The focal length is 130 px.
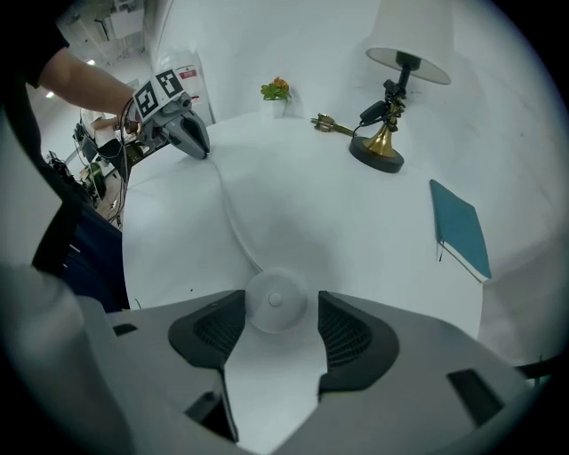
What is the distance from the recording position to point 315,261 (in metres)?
0.134

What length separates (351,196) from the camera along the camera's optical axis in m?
0.187

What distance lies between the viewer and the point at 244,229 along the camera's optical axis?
0.157m

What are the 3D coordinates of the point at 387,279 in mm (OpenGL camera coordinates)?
(110, -58, -119)

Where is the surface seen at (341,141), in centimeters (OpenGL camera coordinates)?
(14.9, 22.2, -30.5)

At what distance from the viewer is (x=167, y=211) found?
0.575ft

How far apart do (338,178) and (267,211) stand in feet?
0.445

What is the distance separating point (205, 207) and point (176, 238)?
0.059 m

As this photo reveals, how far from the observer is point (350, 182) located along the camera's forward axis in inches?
8.12

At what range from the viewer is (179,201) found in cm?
18.7

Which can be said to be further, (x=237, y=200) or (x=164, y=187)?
(x=164, y=187)

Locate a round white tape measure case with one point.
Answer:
(273, 299)

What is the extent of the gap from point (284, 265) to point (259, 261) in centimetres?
2.6

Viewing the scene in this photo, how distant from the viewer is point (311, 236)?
0.151 meters

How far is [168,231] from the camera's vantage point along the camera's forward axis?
15.5 centimetres

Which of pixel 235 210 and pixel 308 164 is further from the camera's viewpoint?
pixel 308 164

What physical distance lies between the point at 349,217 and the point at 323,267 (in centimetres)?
8.0
